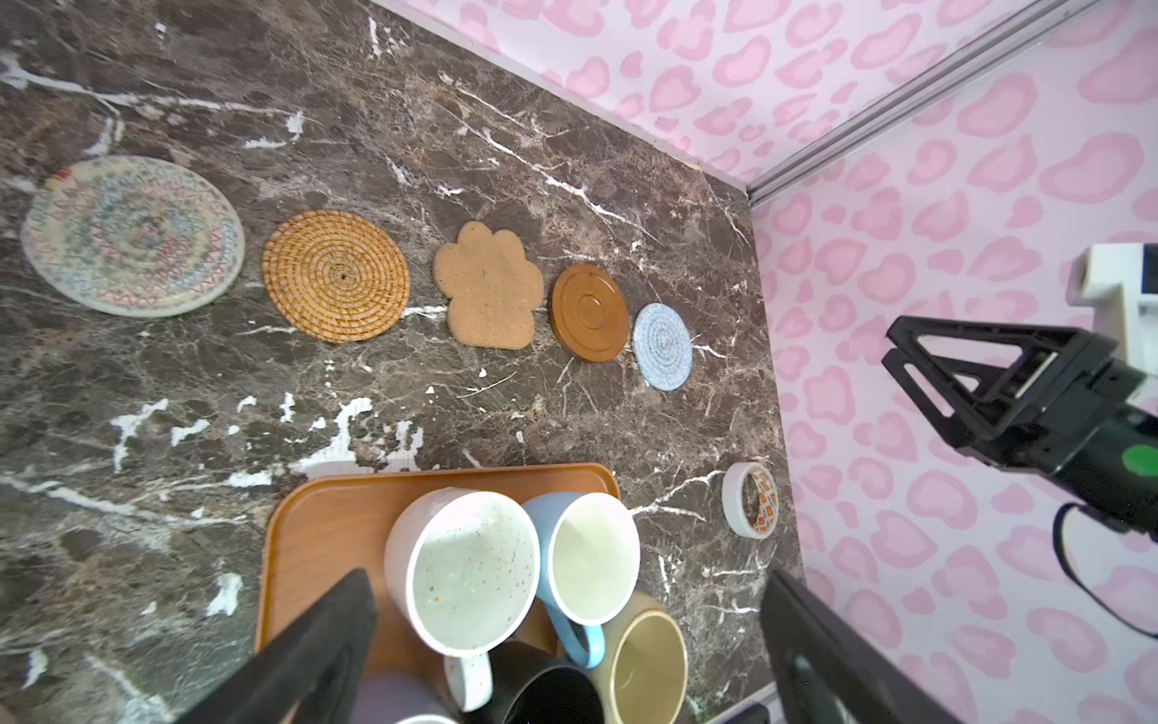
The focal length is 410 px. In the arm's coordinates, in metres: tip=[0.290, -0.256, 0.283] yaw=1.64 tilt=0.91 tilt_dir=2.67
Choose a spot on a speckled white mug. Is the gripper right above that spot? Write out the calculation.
Speckled white mug: pixel (464, 541)
Spot straight below the gripper: (361, 522)
Offset right in the image ≈ 0.080 m
Offset up in the image ≈ -0.019 m
Image right, in the arm's axes = (cos(yaw), sin(yaw)) = (cos(1.64), sin(1.64)) = (-0.069, 0.998)
Image up, in the arm's axes = (-sin(yaw), cos(yaw)) = (-0.998, -0.069)
Move = offset right × image right + offset up × image up = 0.080 × (-0.069, 0.998) + (-0.019) × (-0.998, -0.069) = (0.013, 0.081) m
New position = tip + move = (0.290, -0.256) + (0.013, 0.081) = (0.303, -0.175) m
Distance to move = √(0.013² + 0.081²) = 0.082 m
Lined up (within 0.02 m)? 0.082 ≥ 0.02, so no
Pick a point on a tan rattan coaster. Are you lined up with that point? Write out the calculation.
Tan rattan coaster: pixel (335, 273)
Spot straight below the gripper: (361, 522)
Offset right in the image ≈ -0.041 m
Offset up in the image ≈ 0.181 m
Image right, in the arm's axes = (cos(yaw), sin(yaw)) = (cos(1.64), sin(1.64)) = (-0.069, 0.998)
Image up, in the arm's axes = (-sin(yaw), cos(yaw)) = (-0.998, -0.069)
Move = offset right × image right + offset up × image up = -0.041 × (-0.069, 0.998) + 0.181 × (-0.998, -0.069) = (-0.178, -0.053) m
New position = tip + move = (0.290, -0.256) + (-0.178, -0.053) = (0.112, -0.309) m
Distance to move = √((-0.178)² + (-0.053)²) = 0.186 m
Lined up (within 0.02 m)? 0.186 ≥ 0.02, so no
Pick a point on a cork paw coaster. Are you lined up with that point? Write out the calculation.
Cork paw coaster: pixel (488, 277)
Spot straight below the gripper: (361, 522)
Offset right in the image ≈ 0.090 m
Offset up in the image ≈ 0.210 m
Image right, in the arm's axes = (cos(yaw), sin(yaw)) = (cos(1.64), sin(1.64)) = (-0.069, 0.998)
Image up, in the arm's axes = (-sin(yaw), cos(yaw)) = (-0.998, -0.069)
Move = offset right × image right + offset up × image up = 0.090 × (-0.069, 0.998) + 0.210 × (-0.998, -0.069) = (-0.216, 0.075) m
New position = tip + move = (0.290, -0.256) + (-0.216, 0.075) = (0.074, -0.181) m
Distance to move = √((-0.216)² + 0.075²) = 0.229 m
Lined up (within 0.02 m)? 0.229 ≥ 0.02, so no
